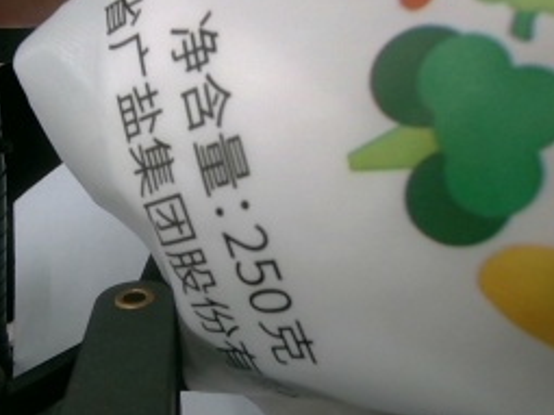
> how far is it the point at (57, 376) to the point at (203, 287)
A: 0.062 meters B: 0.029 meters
B: 0.029 meters
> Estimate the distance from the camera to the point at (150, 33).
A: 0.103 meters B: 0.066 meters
B: 0.066 meters
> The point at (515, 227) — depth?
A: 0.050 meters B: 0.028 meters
A: 0.050 meters
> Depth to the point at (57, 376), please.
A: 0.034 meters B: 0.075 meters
B: 0.075 meters
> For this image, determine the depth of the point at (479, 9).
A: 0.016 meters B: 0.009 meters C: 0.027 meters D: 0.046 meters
D: 0.046 meters
